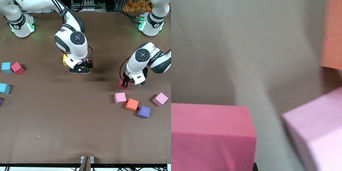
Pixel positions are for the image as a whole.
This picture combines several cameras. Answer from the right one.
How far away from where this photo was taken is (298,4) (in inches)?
7.88

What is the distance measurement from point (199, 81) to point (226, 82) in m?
0.022

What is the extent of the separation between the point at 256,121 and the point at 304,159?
4.9cm

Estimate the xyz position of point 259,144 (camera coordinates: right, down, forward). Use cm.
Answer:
(0.2, 5.1, 21.5)

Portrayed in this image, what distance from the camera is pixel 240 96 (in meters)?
0.205

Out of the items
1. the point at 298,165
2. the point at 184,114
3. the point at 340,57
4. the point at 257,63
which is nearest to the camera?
the point at 184,114

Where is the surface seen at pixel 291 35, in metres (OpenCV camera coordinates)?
(0.027, -0.040, 0.203)

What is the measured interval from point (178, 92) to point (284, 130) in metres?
0.096

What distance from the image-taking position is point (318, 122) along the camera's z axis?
0.177 meters

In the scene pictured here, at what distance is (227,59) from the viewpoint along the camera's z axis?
19.8 cm

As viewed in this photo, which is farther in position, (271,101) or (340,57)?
(271,101)

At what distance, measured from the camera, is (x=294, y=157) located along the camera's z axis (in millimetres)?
222

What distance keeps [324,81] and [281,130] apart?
0.055 meters

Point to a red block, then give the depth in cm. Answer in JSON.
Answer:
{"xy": [201, 156], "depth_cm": 12.9}

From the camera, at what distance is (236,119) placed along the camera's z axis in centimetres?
15.3

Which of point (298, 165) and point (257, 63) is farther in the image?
point (298, 165)

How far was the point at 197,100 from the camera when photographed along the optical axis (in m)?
0.199

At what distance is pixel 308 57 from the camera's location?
0.209 metres
